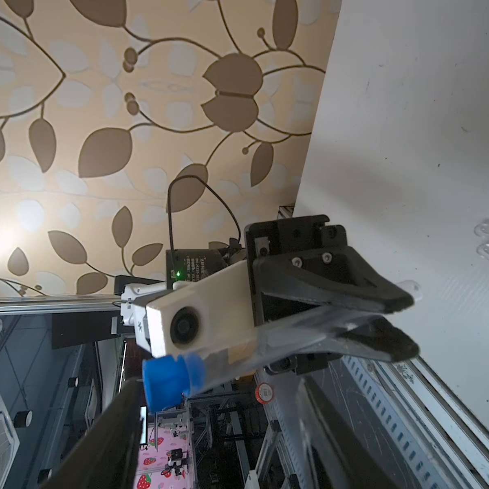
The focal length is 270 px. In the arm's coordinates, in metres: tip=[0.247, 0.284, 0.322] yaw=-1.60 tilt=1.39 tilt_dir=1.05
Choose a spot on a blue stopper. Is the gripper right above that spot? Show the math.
Blue stopper: at (168, 381)
Where the gripper would land: (214, 395)
Error right in the image ≈ -0.004 m
Error up in the image ≈ 0.005 m
Image right, in the arm's axes = (cos(yaw), sin(yaw)) = (cos(-1.60), sin(-1.60)) = (-0.029, -1.000)
Image up, in the arm's axes = (-sin(yaw), cos(yaw)) = (1.000, -0.029)
Move = error right × image right + error up × image up = -0.004 × (-0.029, -1.000) + 0.005 × (1.000, -0.029) = (0.005, 0.004) m
Goal = tip + move = (0.247, 0.284) + (0.005, 0.004) = (0.252, 0.288) m
Length of the move = √(0.005² + 0.004²) = 0.006 m
Lined up (within 0.02 m)? 0.006 < 0.02, so yes
